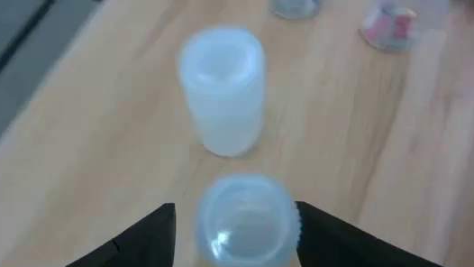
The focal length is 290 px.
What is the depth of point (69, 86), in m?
0.174
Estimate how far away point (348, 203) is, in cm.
13.6
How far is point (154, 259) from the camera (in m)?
0.078
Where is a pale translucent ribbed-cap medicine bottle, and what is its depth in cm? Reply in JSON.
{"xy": [223, 61], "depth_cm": 10.5}
